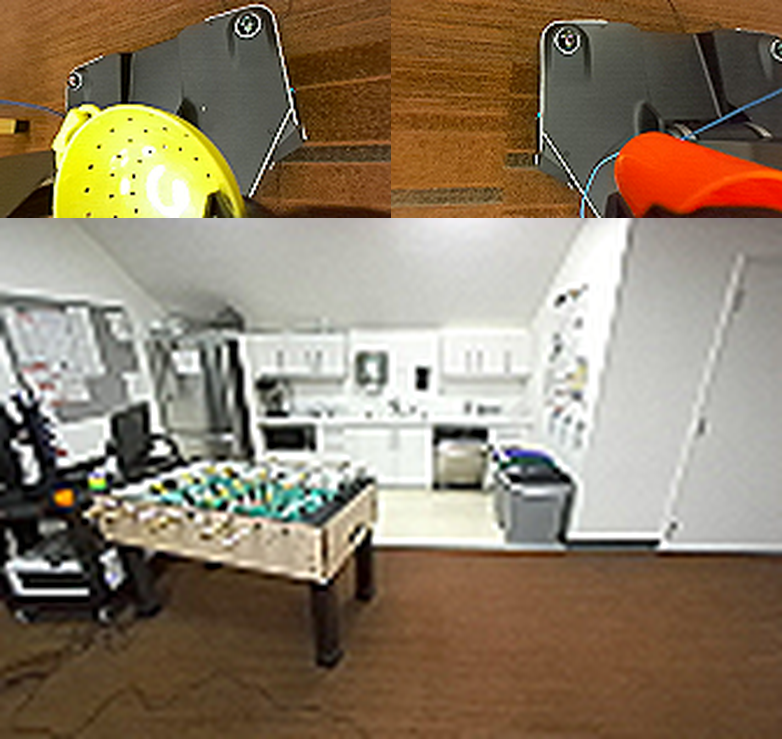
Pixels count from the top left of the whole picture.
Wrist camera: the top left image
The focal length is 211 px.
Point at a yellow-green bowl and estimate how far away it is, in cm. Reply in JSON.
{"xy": [141, 168], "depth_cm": 15.4}
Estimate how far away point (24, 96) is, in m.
1.059
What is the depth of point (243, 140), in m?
0.421
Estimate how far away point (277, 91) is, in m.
0.412
